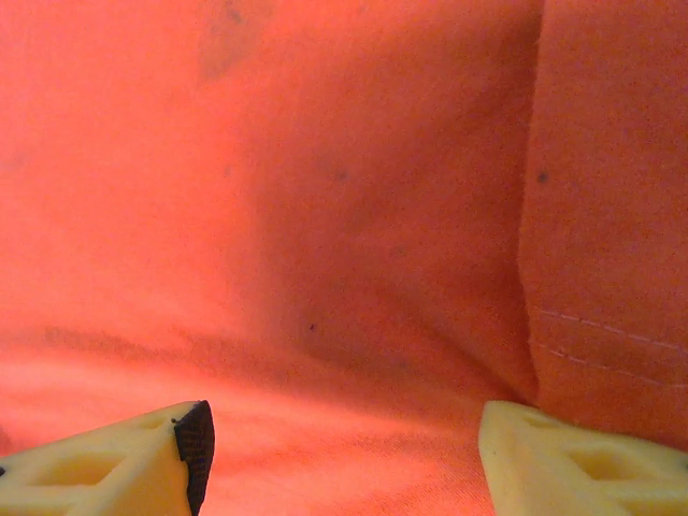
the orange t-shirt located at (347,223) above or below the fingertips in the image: above
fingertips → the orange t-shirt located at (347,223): 4.7cm
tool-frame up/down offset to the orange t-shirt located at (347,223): up 3.5cm
